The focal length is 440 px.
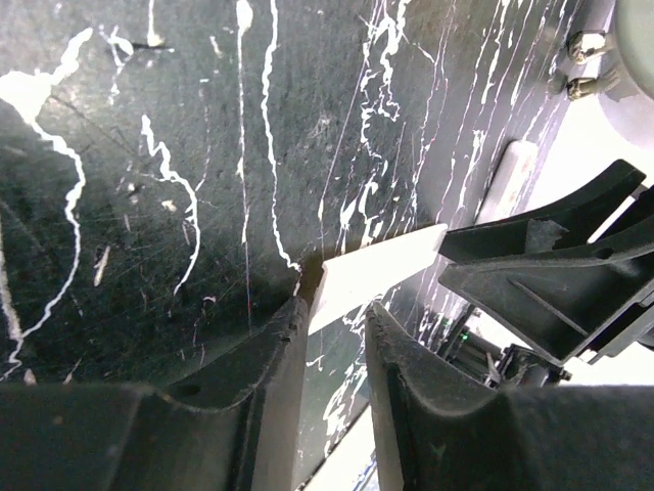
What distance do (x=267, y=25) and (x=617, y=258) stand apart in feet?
0.657

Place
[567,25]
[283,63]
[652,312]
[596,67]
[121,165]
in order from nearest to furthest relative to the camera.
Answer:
[121,165] < [283,63] < [652,312] < [567,25] < [596,67]

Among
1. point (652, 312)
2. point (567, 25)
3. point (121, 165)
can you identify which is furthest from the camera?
point (567, 25)

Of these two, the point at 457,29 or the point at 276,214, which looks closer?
the point at 276,214

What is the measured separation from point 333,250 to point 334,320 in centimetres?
4.4

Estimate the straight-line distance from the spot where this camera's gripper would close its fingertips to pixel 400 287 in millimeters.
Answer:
114

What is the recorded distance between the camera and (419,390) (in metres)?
0.069

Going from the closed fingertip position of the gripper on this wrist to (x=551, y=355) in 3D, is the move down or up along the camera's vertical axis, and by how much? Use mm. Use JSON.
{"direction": "down", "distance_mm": 41}

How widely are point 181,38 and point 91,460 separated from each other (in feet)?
0.211

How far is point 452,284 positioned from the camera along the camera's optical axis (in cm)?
24.4

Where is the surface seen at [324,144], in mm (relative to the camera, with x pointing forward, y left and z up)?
(123, 1, 28)

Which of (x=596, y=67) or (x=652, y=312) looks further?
(x=596, y=67)

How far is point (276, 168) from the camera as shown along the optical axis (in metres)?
0.109

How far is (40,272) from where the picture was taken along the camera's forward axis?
0.231 ft

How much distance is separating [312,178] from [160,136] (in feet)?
0.174

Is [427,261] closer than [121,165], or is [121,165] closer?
[121,165]

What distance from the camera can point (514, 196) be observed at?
1.230 ft

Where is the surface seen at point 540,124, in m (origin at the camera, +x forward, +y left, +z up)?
(0.433, -0.213, 0.121)

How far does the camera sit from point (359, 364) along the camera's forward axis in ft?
0.844

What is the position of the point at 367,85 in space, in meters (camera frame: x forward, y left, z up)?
(0.127, -0.012, 0.046)

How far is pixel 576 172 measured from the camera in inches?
26.57

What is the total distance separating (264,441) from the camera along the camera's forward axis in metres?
0.068

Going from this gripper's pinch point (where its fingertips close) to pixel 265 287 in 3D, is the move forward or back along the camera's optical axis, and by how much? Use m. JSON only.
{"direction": "back", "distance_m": 0.019}

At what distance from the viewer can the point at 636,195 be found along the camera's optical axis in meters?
0.250

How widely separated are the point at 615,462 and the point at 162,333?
91mm

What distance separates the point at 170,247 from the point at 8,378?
35 mm

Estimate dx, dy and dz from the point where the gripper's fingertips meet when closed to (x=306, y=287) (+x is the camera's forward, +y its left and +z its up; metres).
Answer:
(0.003, 0.010, 0.005)
